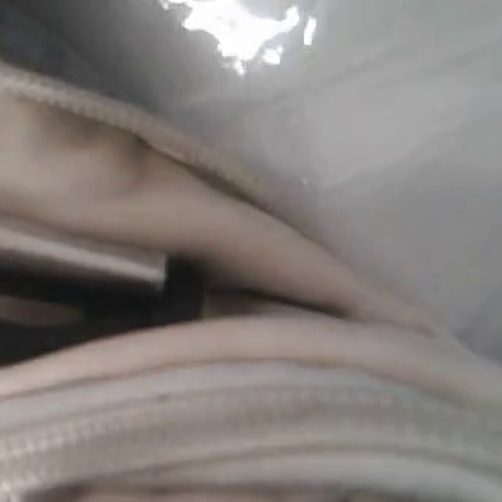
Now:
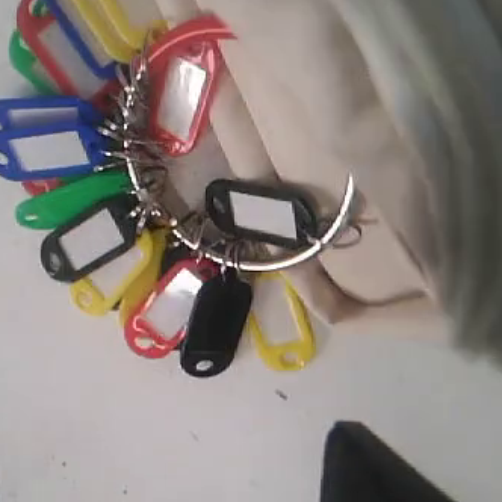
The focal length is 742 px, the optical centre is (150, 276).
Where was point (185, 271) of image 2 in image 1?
out of view
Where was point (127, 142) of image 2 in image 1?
out of view
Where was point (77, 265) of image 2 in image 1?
out of view
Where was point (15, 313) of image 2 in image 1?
out of view
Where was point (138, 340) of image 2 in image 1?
out of view
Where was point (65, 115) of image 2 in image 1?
out of view
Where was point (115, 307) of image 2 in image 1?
out of view
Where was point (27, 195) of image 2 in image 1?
out of view
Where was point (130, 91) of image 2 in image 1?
out of view
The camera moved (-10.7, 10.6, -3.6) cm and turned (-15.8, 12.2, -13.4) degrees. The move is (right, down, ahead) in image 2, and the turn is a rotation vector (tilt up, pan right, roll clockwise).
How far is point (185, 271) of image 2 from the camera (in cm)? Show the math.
In image 1: out of view, so can't triangulate
Depth by eye ≈ 27.9 cm
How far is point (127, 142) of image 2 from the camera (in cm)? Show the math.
In image 1: out of view, so can't triangulate
Depth by eye ≈ 26.2 cm
